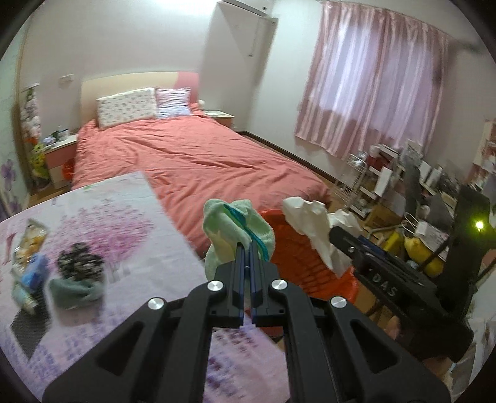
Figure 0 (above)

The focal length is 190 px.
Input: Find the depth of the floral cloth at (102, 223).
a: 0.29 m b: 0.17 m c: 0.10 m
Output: a
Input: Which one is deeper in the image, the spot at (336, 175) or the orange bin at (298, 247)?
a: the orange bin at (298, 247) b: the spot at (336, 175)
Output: b
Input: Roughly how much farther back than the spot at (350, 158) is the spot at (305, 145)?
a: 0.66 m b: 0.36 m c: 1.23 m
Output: a
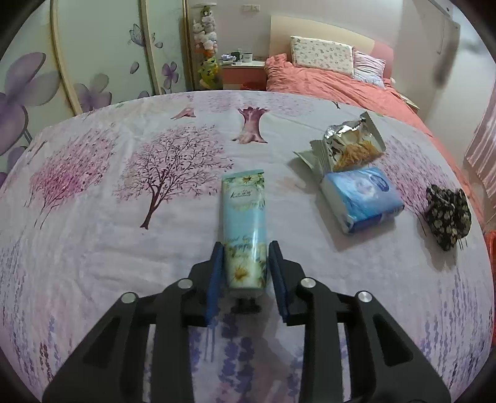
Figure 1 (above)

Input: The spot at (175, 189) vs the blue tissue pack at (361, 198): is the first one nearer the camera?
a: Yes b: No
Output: b
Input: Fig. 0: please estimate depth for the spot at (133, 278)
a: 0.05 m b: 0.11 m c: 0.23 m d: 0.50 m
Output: c
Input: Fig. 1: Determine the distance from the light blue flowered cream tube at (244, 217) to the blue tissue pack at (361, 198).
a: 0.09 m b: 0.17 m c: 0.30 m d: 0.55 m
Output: a
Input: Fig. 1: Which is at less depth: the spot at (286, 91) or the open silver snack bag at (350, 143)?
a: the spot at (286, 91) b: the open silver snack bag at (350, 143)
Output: b
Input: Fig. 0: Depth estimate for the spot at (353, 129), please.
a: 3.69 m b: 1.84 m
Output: b
